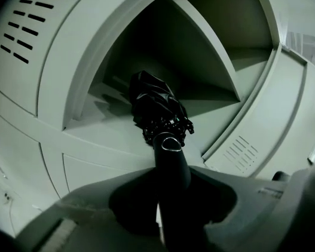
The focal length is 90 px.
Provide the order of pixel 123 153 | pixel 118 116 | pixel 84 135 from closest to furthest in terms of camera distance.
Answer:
pixel 84 135
pixel 123 153
pixel 118 116

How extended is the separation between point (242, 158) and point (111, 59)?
40.3 cm

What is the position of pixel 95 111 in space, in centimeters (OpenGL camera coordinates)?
(-9.5, 2.1, -12.6)

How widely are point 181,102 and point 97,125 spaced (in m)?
0.370

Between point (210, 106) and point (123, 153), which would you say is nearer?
point (123, 153)

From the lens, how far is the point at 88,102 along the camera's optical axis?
0.126 m

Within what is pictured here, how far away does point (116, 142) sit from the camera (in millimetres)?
107

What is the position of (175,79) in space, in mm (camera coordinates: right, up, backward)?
(97, 251, -442)

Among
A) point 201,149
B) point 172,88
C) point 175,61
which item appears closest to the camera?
point 201,149

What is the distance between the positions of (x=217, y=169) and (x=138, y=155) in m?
0.188

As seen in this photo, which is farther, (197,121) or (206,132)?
(197,121)

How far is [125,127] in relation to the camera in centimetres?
14.7

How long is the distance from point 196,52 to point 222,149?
0.227 meters

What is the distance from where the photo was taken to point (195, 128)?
0.285 meters

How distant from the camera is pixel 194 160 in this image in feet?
0.602

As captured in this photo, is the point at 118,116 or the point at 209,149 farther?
the point at 209,149

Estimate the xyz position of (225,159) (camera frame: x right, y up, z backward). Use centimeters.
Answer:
(15.3, -7.9, -16.8)

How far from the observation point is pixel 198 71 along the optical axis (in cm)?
23.2

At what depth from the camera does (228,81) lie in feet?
0.516

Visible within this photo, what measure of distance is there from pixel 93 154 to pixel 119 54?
0.318 m

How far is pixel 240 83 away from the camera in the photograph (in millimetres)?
189

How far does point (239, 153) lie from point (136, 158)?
209 millimetres

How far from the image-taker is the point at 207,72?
0.641 ft
